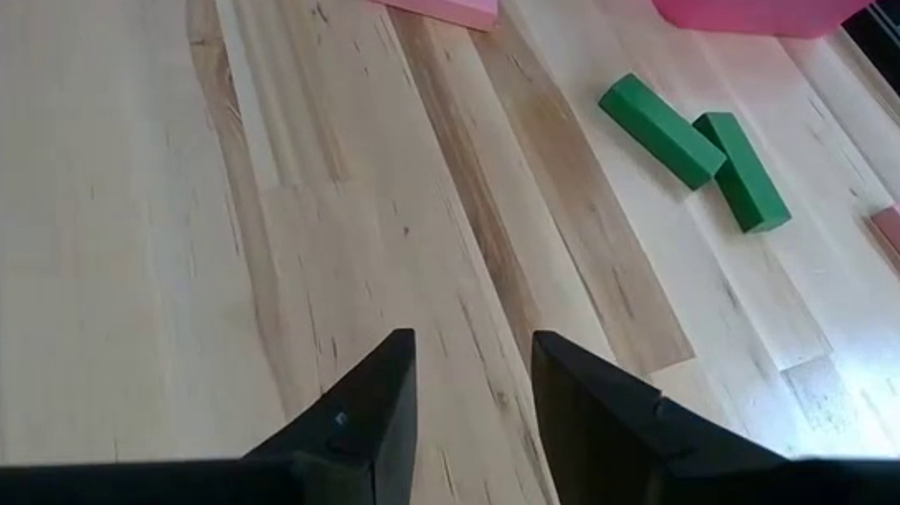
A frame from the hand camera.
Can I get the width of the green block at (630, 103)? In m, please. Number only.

0.026

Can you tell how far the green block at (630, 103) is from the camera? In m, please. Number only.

0.297

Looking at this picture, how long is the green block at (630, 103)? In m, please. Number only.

0.072

